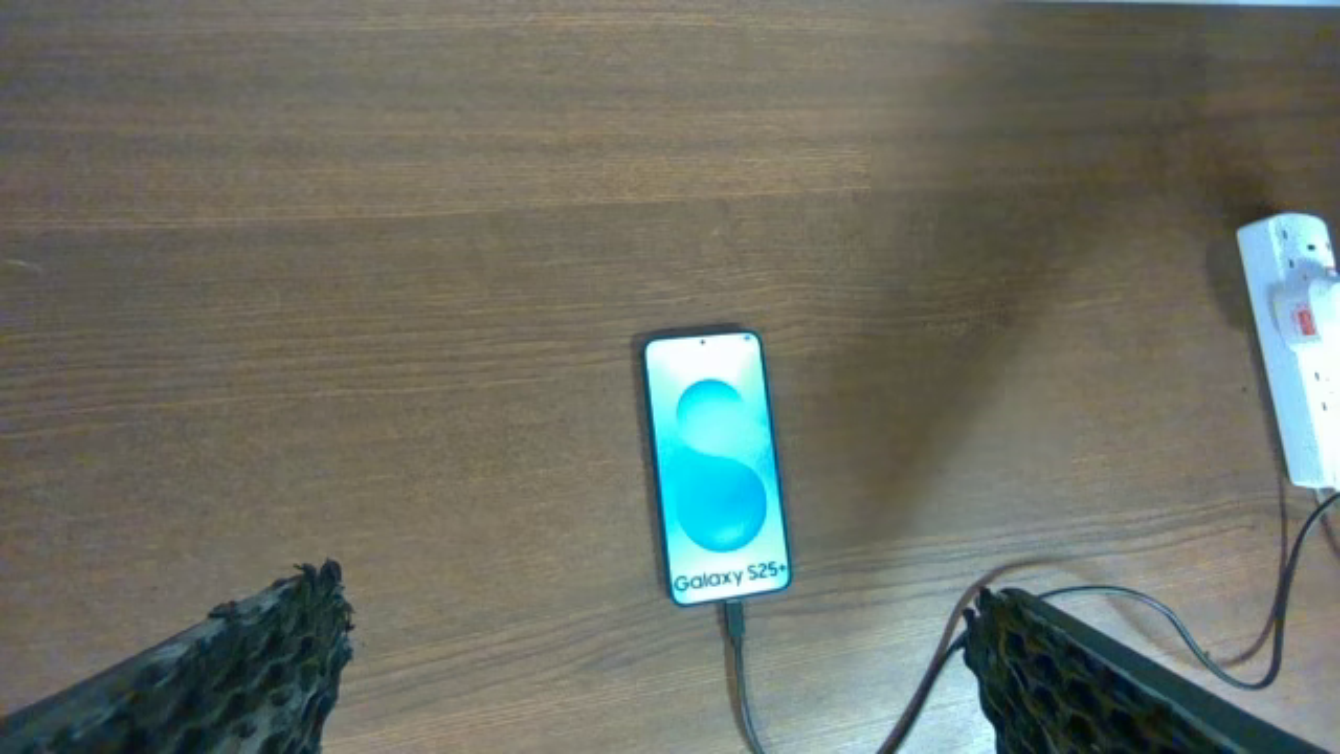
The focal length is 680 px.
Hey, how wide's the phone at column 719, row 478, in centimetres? Maybe 7.3 cm.
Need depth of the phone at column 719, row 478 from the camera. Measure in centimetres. Somewhere near 40.7 cm.
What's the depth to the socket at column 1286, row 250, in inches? That's 20.1 in.
